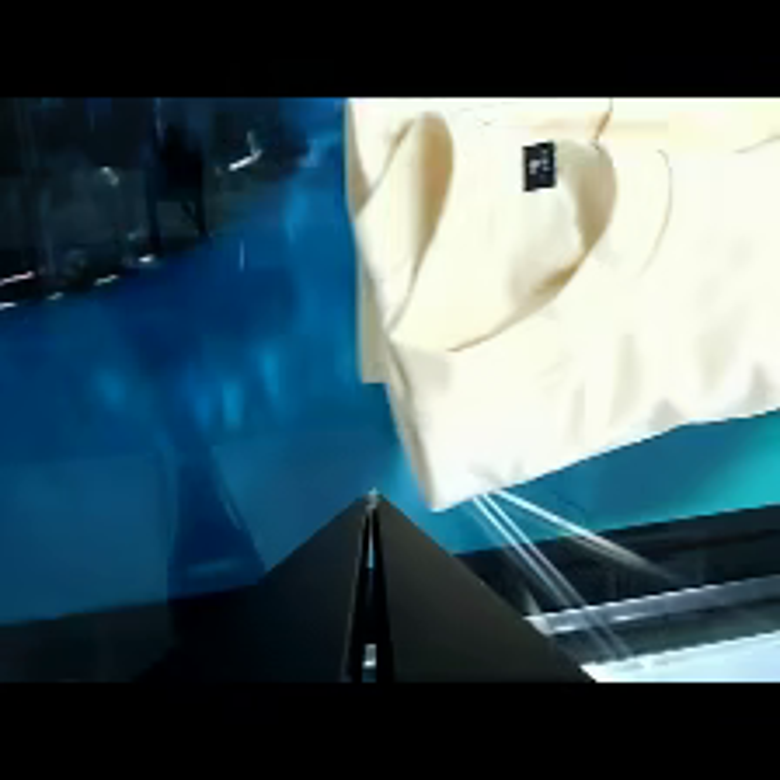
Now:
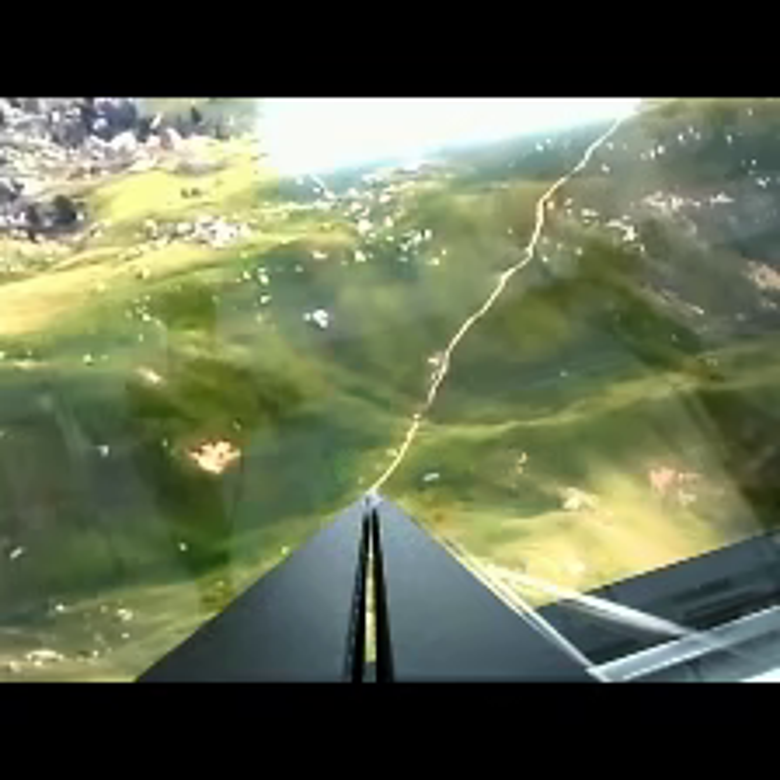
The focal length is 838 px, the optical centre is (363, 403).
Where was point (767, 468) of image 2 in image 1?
out of view
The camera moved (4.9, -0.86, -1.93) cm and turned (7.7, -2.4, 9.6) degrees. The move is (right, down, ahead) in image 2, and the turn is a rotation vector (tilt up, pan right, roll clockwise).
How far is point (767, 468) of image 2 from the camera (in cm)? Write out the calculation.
Match in image 1: out of view, so can't triangulate
Depth: about 41.8 cm
